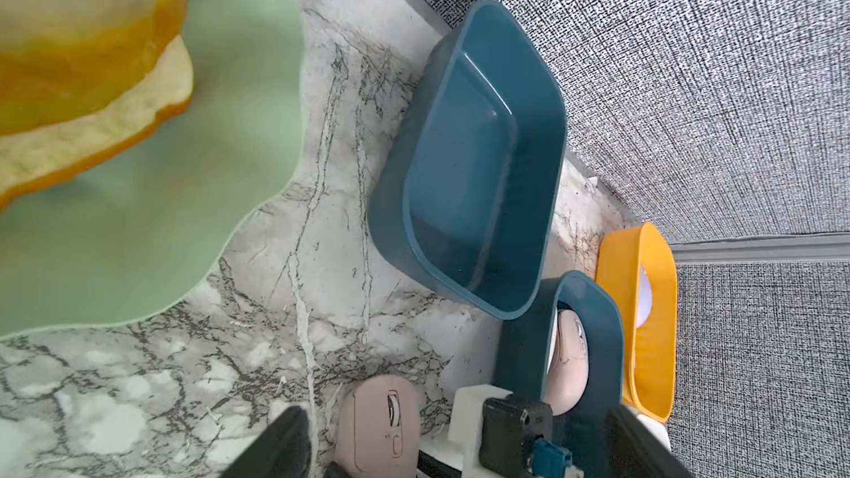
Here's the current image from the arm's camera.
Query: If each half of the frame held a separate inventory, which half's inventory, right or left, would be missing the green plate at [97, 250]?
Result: right
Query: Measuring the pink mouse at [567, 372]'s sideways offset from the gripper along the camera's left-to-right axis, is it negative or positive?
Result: positive
